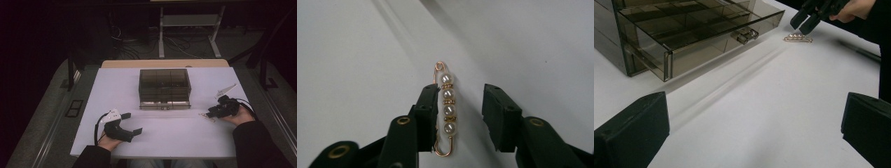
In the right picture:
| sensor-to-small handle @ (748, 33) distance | 219 mm |
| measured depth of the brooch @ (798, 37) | 380 mm |
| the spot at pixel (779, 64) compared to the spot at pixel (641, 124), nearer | the spot at pixel (641, 124) |
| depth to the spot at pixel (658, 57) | 145 mm |
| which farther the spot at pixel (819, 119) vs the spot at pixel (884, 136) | the spot at pixel (819, 119) |
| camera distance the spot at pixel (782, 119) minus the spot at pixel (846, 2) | -127 mm |
